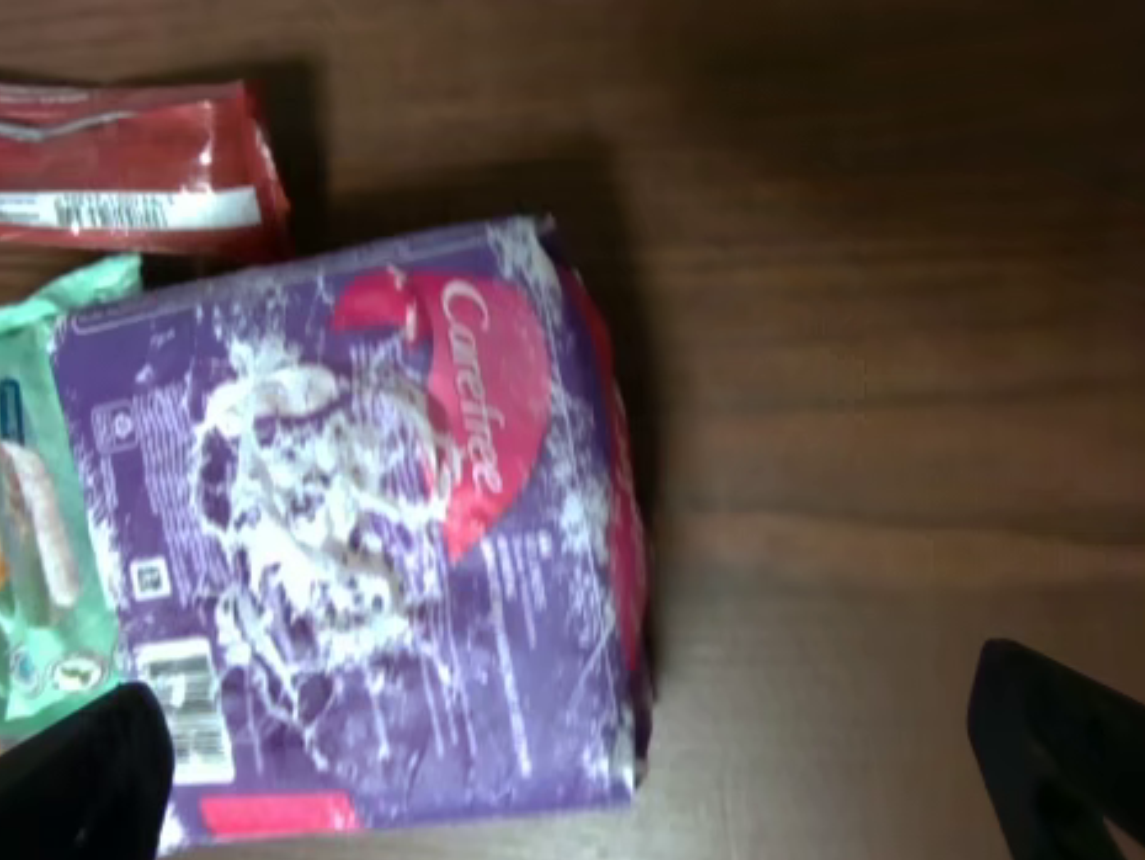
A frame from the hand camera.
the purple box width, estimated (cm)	11
